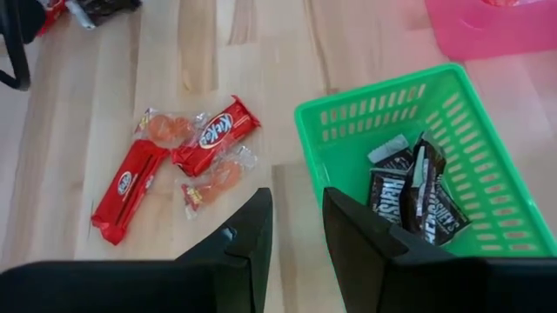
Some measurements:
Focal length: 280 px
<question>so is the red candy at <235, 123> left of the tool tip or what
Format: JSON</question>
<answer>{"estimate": true}</answer>
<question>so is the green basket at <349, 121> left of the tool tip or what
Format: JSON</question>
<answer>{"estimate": false}</answer>
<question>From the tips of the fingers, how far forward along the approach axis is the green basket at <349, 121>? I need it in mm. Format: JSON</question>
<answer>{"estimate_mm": 112}</answer>
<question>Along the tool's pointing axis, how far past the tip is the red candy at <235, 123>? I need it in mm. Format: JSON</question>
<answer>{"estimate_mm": 141}</answer>
